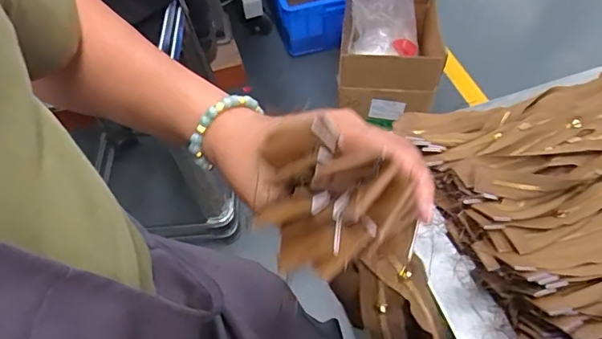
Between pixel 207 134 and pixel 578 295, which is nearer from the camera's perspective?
pixel 207 134

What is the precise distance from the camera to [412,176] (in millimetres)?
232

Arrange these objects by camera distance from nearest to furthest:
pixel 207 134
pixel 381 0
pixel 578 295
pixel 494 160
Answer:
pixel 207 134
pixel 578 295
pixel 494 160
pixel 381 0

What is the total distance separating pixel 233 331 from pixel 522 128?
17.60 inches

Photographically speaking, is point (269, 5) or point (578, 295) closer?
point (578, 295)

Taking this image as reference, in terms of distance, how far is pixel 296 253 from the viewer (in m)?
0.24

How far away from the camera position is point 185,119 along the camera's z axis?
0.32 meters

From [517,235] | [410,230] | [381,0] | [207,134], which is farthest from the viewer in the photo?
[381,0]

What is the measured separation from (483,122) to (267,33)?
1154 millimetres

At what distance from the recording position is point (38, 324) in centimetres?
16.2

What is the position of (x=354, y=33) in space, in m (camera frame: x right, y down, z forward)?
(0.141, -0.360, 1.286)

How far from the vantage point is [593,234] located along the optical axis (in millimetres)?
529

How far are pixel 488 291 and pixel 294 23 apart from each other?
1204 millimetres

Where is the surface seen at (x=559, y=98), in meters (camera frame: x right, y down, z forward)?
(0.349, -0.096, 0.655)

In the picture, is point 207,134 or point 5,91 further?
point 207,134

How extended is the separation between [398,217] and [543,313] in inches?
11.94

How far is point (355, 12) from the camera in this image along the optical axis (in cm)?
128.7

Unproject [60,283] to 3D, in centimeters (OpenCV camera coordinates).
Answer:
(-8.3, 3.9, 16.8)

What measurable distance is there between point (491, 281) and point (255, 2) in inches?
49.33

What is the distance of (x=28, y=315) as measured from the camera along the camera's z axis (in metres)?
0.16

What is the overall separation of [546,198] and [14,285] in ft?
1.79

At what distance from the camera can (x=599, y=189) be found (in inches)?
22.15

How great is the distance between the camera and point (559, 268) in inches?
18.88
